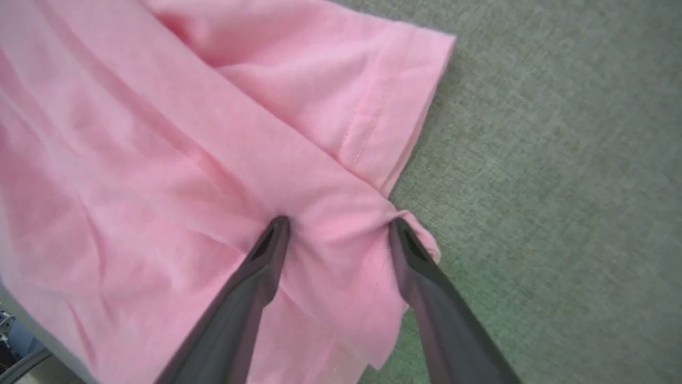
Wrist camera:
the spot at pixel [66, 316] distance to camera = 10.3 centimeters.
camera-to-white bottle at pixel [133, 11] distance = Not visible.
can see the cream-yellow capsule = No.
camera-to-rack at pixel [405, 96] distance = No rack visible.
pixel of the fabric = [160, 160]
